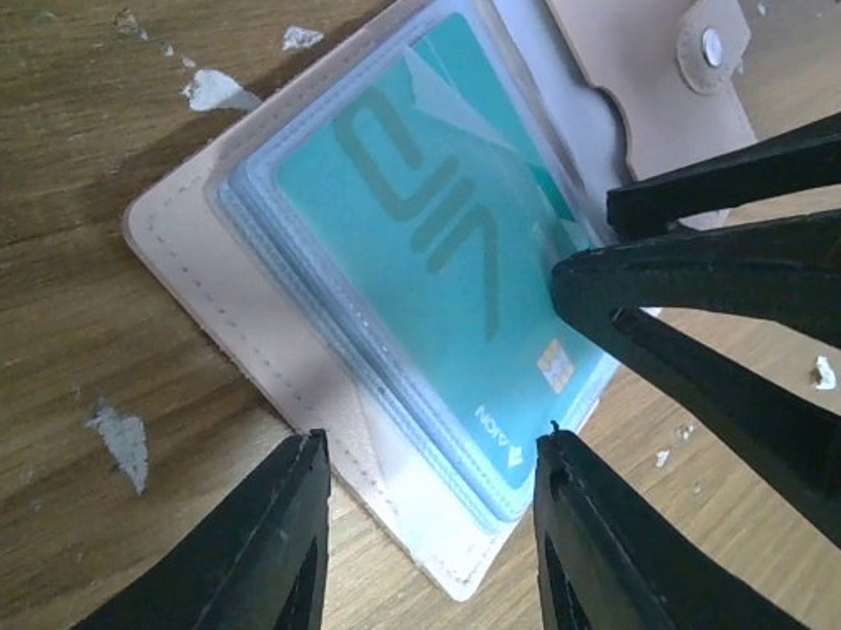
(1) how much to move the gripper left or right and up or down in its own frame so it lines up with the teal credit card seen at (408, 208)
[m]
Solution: Left 0.004 meters, up 0.026 meters
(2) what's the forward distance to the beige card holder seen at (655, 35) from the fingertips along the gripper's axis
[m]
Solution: 0.100 meters
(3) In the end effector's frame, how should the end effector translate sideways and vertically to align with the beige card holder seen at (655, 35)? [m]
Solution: Right 0.057 meters, up 0.048 meters
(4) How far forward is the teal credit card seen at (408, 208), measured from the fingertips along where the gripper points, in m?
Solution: 0.039 meters
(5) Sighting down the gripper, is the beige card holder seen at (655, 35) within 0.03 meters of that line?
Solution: Nope
